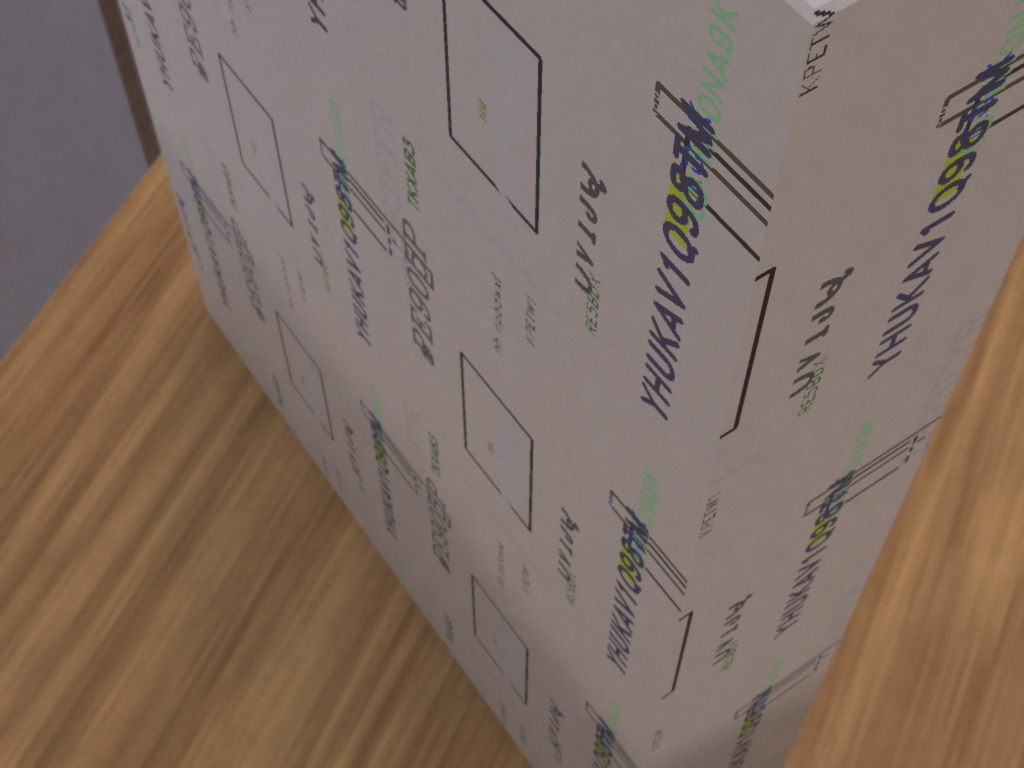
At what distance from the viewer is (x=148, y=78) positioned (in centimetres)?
36.2

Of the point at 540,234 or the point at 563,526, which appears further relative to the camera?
the point at 563,526

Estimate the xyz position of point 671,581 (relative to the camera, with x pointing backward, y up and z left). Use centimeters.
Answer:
(-22.5, -2.9, -2.4)

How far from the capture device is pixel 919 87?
0.489ft

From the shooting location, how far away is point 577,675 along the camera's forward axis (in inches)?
11.68

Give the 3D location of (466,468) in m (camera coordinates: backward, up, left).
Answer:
(-0.291, -0.016, 0.009)

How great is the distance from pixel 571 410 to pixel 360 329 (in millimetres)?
93

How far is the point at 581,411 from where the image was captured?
0.729 feet

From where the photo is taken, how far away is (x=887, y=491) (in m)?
0.25

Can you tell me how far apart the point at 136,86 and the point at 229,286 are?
1.04 m

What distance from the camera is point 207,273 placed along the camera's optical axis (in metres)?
0.42

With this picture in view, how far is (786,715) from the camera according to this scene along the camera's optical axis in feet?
1.08

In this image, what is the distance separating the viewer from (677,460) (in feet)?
0.66

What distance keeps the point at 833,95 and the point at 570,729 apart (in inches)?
8.27

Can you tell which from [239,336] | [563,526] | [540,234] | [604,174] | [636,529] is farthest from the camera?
[239,336]

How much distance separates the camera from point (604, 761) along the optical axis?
1.023ft

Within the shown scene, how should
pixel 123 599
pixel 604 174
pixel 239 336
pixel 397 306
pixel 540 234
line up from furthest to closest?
1. pixel 239 336
2. pixel 123 599
3. pixel 397 306
4. pixel 540 234
5. pixel 604 174

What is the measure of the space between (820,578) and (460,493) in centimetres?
7.7

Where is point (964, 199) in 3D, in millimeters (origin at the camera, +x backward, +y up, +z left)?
(-177, 22, -53)

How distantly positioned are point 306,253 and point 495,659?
4.17 inches

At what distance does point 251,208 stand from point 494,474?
9.9 centimetres

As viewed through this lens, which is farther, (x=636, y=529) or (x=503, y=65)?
(x=636, y=529)

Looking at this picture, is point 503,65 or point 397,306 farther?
point 397,306
